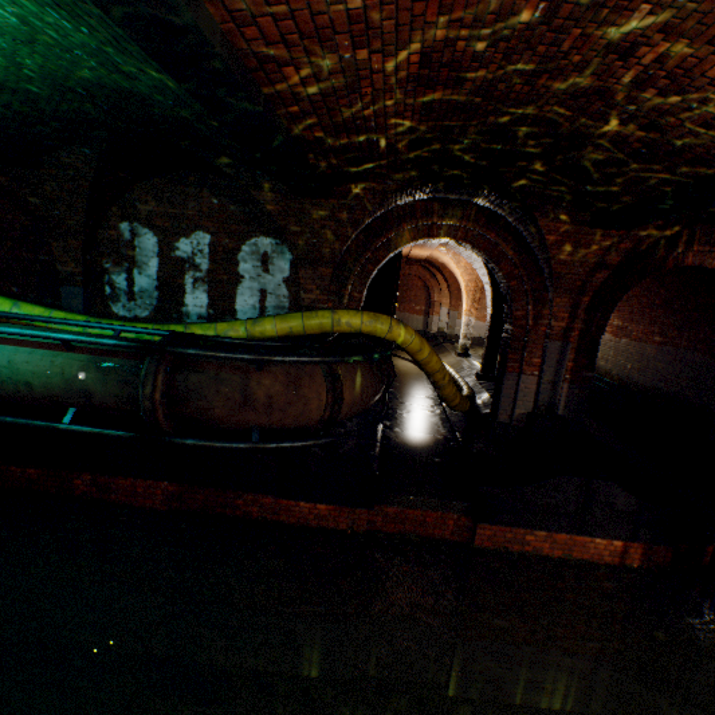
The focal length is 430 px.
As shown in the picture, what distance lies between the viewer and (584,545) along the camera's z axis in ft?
22.8

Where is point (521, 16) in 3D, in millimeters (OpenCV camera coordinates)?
(1092, -2256, 2891)

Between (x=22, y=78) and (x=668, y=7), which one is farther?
(x=22, y=78)

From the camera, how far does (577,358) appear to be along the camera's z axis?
338 inches

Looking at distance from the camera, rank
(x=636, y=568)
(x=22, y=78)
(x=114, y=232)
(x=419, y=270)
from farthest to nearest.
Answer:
(x=419, y=270)
(x=114, y=232)
(x=636, y=568)
(x=22, y=78)

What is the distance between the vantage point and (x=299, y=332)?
7.38 m

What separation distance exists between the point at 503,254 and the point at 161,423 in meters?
6.84

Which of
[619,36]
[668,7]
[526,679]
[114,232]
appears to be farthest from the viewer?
[114,232]

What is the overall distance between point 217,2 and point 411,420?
29.4ft

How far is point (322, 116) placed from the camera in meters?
4.40

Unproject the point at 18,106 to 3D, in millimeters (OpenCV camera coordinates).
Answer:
(-4382, -3238, 5870)

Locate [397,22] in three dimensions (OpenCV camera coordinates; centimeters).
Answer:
(28, -227, 299)

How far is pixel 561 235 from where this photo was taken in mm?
7502

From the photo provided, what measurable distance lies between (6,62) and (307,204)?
411 cm

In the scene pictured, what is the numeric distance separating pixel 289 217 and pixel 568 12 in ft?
19.2

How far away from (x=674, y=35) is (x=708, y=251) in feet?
23.3

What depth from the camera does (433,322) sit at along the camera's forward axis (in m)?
28.5

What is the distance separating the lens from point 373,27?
3.03 m

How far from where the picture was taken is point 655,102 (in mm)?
3598

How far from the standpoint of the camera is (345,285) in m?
8.75

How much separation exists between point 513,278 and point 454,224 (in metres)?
1.60

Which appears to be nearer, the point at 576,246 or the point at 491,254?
the point at 576,246

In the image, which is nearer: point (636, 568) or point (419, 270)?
point (636, 568)
